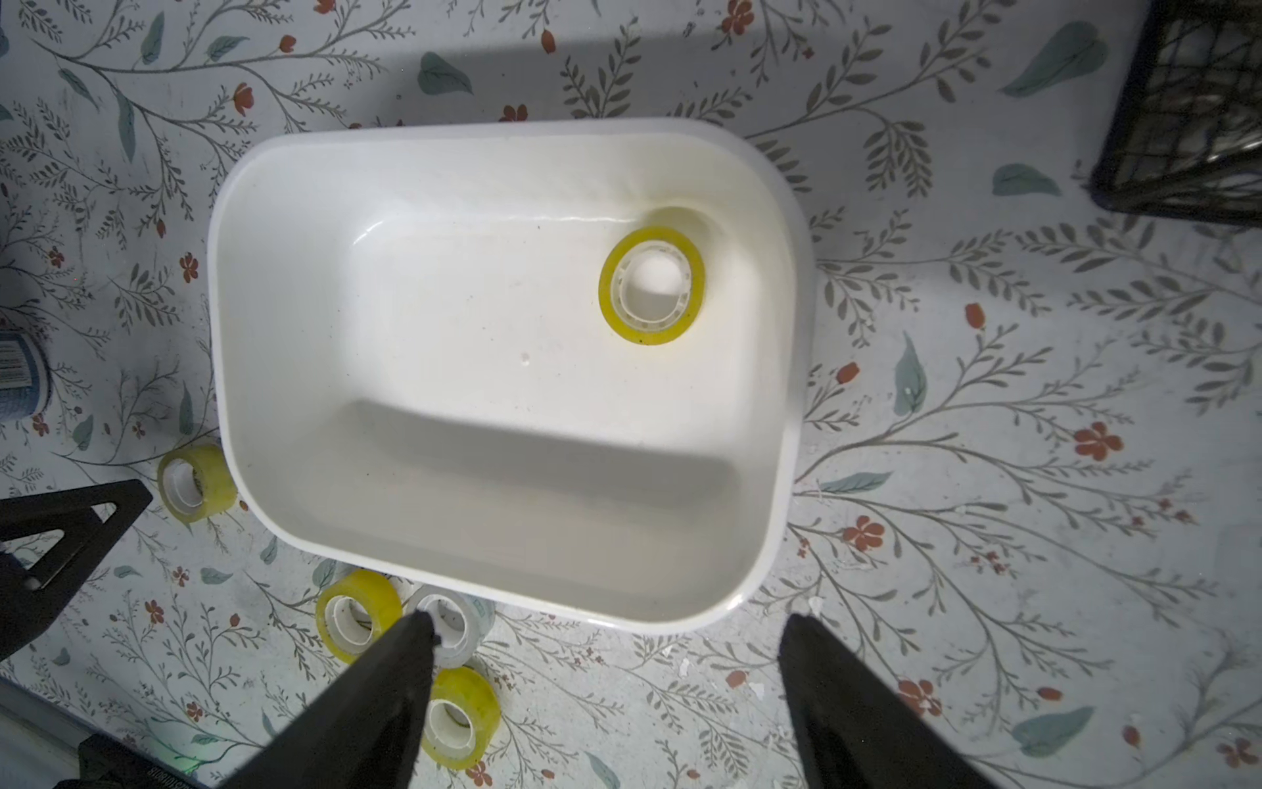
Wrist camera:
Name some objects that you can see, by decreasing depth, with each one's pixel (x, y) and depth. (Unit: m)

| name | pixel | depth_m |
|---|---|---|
| yellow tape roll | [195, 483] | 0.299 |
| yellow tape roll | [346, 638] | 0.271 |
| yellow tape roll | [463, 715] | 0.259 |
| clear tape roll | [461, 621] | 0.251 |
| white plastic tub | [420, 374] | 0.243 |
| yellow tape roll | [651, 285] | 0.201 |

